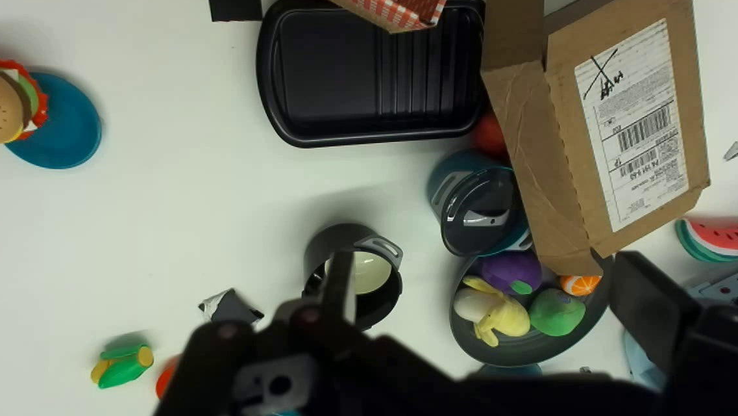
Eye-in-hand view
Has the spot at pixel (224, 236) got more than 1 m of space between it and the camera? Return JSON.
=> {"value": false}
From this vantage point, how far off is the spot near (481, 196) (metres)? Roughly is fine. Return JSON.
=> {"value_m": 0.50}
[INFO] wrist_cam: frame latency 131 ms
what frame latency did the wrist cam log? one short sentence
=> The wrist cam logged a frame latency of 131 ms.
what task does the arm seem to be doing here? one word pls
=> Grasping
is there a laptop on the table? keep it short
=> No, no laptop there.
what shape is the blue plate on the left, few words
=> Round and flat
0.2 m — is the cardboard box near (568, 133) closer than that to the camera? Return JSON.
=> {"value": false}
